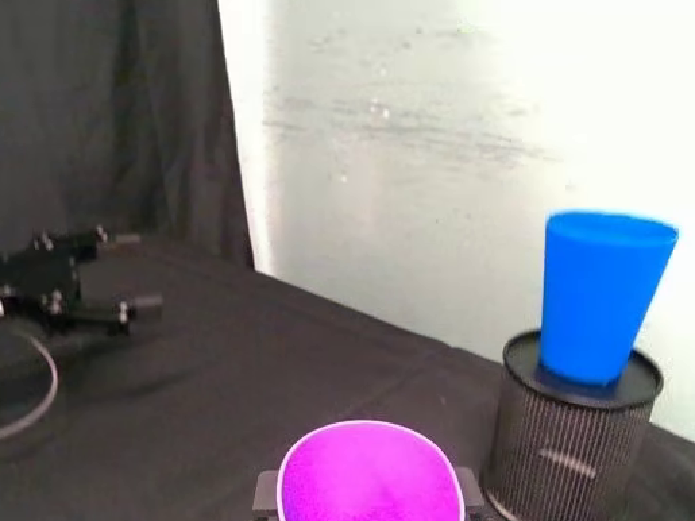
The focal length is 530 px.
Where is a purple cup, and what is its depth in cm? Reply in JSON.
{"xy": [371, 509], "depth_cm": 17.1}
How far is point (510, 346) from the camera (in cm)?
32.1
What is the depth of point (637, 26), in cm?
57.2
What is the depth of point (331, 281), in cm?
104.0
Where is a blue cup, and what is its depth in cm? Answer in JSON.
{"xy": [605, 259], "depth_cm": 25.1}
